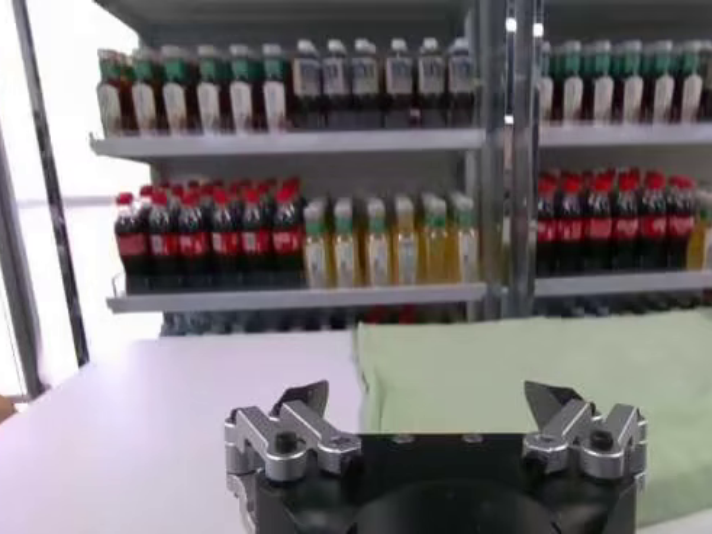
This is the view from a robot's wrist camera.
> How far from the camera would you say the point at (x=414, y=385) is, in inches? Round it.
The depth is 20 in.
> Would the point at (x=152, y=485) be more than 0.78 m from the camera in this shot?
nope
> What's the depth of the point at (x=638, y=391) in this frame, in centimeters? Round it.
Roughly 47 cm.
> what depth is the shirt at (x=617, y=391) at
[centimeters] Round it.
That's 47 cm.
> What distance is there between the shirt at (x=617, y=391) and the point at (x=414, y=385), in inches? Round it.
That's roughly 8 in.
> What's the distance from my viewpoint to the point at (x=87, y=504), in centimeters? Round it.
Somewhere near 37 cm.
